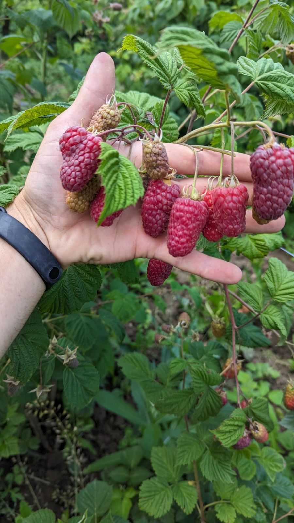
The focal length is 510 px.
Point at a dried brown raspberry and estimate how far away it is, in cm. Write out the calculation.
Position in the image: (155, 159)
Edges: (151, 142), (160, 179)
Apparent span = sqrt((160 - 151)^2 + (179 - 142)^2) = 38 px
Real span: about 2.8 cm
Depth = focal length * real span / apparent span = 510 * 2.8 / 38 = 37.6 cm
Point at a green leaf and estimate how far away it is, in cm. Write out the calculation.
Position in the image: (118, 181)
Edges: (110, 145), (121, 208)
Apparent span = sqrt((121 - 110)^2 + (208 - 145)^2) = 64 px
Real span: about 4.1 cm
Depth = focal length * real span / apparent span = 510 * 4.1 / 64 = 32.7 cm
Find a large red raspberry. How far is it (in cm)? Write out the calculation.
Position in the image: (78, 157)
Edges: (74, 191), (82, 127)
Apparent span = sqrt((82 - 74)^2 + (191 - 127)^2) = 64 px
Real span: about 4.6 cm
Depth = focal length * real span / apparent span = 510 * 4.6 / 64 = 36.7 cm
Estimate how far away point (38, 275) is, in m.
0.423
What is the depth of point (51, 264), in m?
0.424
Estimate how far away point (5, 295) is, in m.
0.412
